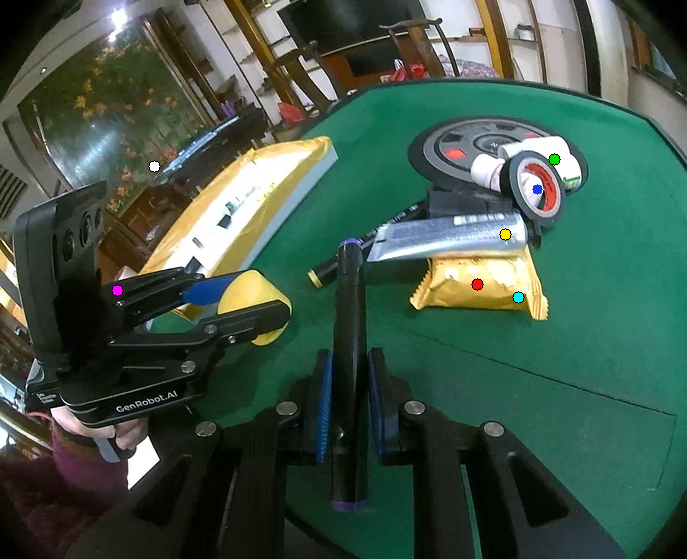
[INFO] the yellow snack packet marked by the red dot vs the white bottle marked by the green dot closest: the yellow snack packet
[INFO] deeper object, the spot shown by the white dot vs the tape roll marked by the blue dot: the spot shown by the white dot
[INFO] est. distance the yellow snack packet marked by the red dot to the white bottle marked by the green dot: 15 cm
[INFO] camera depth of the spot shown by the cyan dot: 12 cm
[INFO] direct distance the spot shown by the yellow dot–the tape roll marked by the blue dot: 6 cm
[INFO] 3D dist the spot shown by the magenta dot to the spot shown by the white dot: 295 cm
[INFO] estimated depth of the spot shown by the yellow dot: 12 cm
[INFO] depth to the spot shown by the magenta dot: 13 cm
